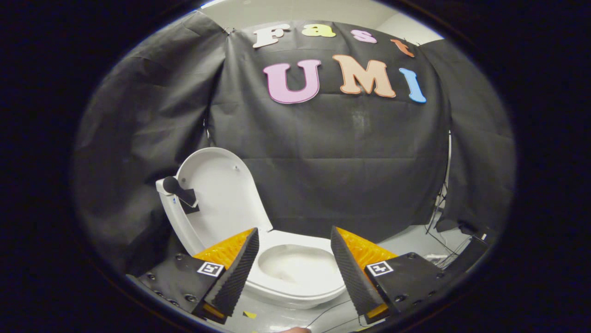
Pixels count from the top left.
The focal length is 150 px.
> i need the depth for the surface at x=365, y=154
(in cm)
About 68.2 centimeters.
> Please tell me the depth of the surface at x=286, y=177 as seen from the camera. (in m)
Close to 0.758 meters.
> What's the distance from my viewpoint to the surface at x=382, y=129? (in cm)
It's roughly 64.7 centimeters from the lens.
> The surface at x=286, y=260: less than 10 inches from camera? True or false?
false
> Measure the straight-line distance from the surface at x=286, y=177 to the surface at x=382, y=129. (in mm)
Looks like 563 millimeters.
